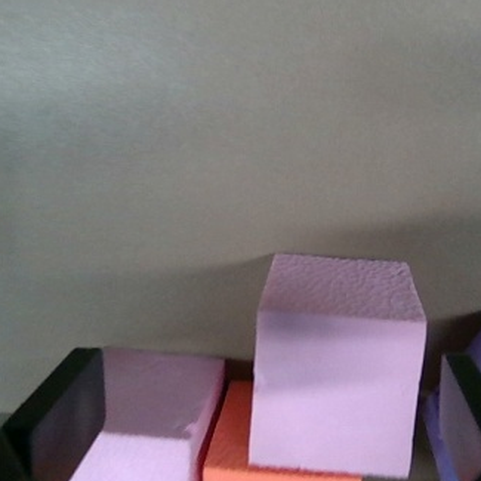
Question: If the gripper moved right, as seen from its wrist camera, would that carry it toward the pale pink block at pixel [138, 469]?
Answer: no

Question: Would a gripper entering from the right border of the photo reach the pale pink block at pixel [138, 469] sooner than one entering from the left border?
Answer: no

